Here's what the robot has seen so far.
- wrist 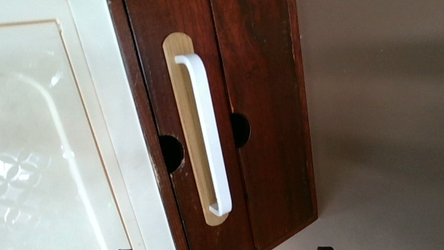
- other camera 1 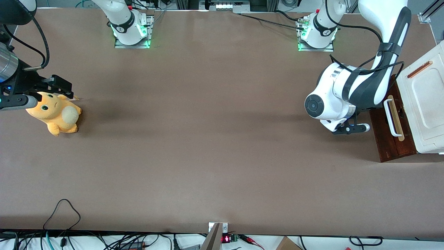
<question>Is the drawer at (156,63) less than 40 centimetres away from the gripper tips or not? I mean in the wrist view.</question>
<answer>Yes</answer>
